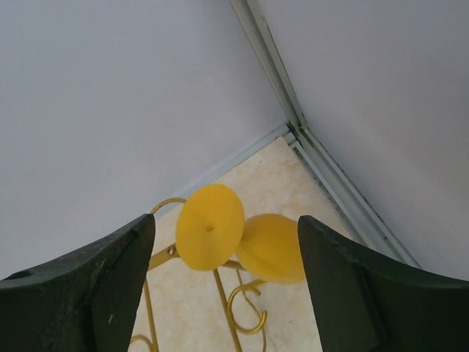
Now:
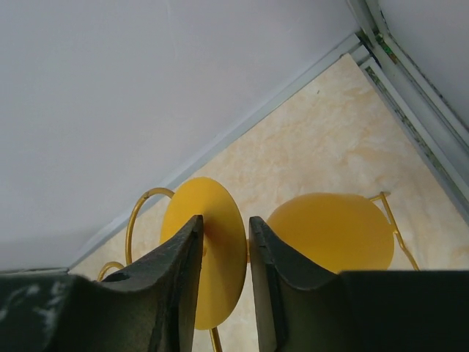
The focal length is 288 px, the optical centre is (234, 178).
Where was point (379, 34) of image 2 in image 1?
[301, 127]
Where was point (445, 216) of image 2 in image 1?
hidden
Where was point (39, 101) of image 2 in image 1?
[31, 141]
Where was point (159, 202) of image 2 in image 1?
hidden
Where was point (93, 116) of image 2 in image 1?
[73, 161]
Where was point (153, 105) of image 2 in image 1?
[128, 158]
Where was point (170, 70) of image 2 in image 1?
[150, 132]
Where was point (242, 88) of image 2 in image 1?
[202, 153]
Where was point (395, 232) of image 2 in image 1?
hidden
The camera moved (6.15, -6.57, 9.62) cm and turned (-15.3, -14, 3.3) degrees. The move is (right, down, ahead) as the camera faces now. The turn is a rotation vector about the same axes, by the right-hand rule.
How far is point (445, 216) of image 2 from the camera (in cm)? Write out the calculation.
Same point in image 1: hidden, so can't triangulate
Depth ≈ 35.8 cm
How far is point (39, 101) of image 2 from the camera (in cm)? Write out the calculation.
Same point in image 1: (31, 141)
Lens distortion: small
Corrected for the turn = (31, 141) rotated by (15.3, 14, -3.3) degrees = (110, 78)
Parallax in x = 110 − 39 = 71 px
Pixels from centre = 110 − 234 = -124 px
Depth = (focal length × move right − pixels from centre × move ahead) / parallax = (288 × 6.15 − (-124) × 9.62) / 71 = (1771.2 − (-1192.88)) / 71 = 2964.08 / 71 = 41.7 cm
